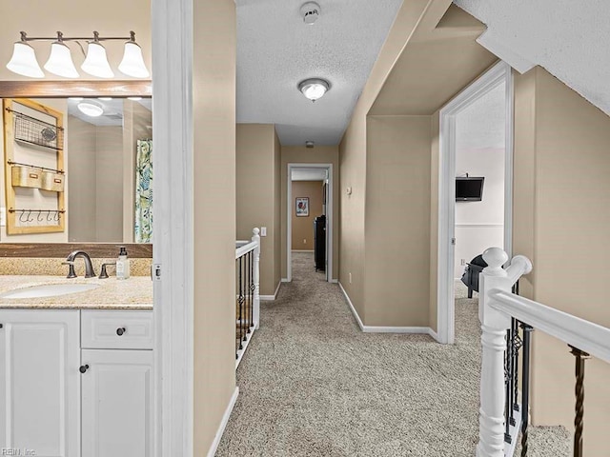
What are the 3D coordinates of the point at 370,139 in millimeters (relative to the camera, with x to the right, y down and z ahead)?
(665, -908, 3248)

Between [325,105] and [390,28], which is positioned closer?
[390,28]

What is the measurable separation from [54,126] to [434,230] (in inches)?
123

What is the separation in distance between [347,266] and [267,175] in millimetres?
1723

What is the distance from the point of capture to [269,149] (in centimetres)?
439

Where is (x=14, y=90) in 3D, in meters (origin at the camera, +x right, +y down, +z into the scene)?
(-1.72, -0.82, 1.89)

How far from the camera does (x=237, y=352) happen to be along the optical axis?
2611 millimetres

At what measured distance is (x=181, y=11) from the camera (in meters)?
1.13

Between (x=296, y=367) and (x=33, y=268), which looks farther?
(x=296, y=367)

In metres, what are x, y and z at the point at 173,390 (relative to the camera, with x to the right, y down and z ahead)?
(-0.48, 0.59, 1.16)

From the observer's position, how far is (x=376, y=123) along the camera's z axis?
3.22 metres

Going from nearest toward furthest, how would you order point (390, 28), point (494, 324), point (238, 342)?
point (494, 324)
point (390, 28)
point (238, 342)

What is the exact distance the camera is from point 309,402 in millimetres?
2018

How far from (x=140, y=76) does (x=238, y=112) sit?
84.2 inches

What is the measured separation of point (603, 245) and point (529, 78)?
0.97 meters

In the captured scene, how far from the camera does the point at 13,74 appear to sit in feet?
6.16

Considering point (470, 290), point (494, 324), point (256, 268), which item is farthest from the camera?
point (470, 290)

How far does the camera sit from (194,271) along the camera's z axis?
1288 millimetres

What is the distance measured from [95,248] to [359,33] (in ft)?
7.33

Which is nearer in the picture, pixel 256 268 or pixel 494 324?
pixel 494 324

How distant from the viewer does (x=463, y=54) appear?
202 cm

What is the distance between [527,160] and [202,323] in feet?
6.18

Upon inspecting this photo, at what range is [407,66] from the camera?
2.14 meters
